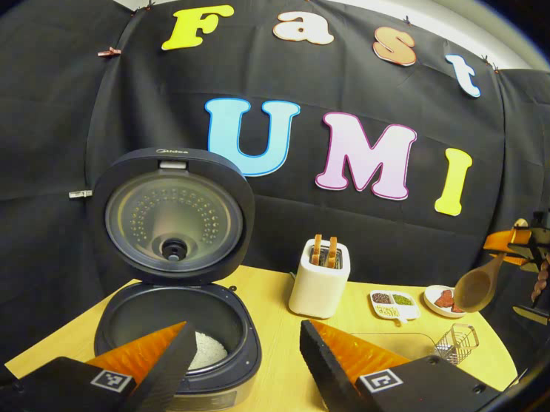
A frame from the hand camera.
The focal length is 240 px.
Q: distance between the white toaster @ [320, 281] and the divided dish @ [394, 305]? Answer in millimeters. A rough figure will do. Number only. 305
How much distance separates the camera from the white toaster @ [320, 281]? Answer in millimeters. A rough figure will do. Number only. 500
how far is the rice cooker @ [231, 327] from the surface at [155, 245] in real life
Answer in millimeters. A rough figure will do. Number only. 190
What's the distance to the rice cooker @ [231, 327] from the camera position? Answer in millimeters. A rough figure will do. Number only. 319
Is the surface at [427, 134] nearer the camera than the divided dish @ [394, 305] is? No.
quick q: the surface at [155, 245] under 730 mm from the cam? Yes.
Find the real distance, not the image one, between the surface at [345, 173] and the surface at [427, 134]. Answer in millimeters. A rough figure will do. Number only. 391
